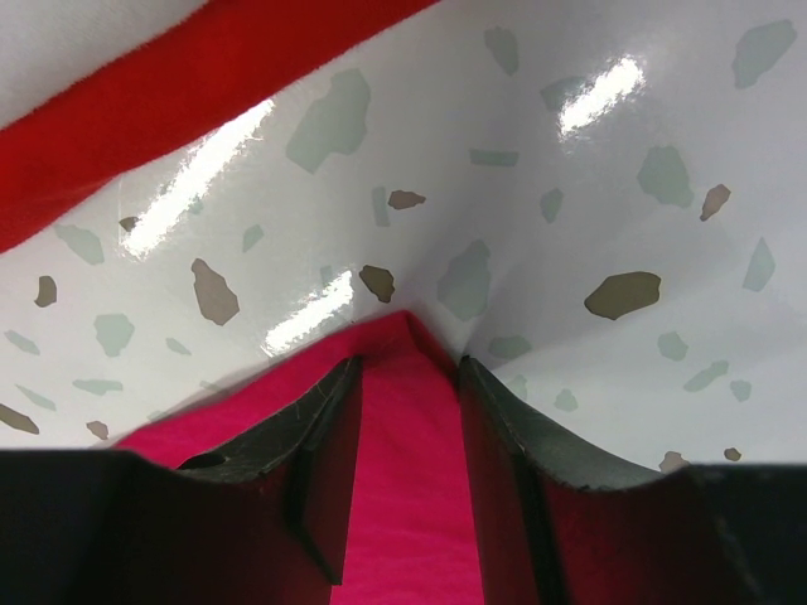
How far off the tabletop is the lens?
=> 11.1 cm
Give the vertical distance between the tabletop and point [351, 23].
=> 1.6 cm
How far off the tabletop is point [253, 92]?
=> 1.6 cm
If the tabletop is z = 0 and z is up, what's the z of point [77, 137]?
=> 2.4 cm
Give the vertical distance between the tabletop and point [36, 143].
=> 2.6 cm
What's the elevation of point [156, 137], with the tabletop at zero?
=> 1.9 cm
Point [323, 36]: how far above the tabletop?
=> 1.6 cm
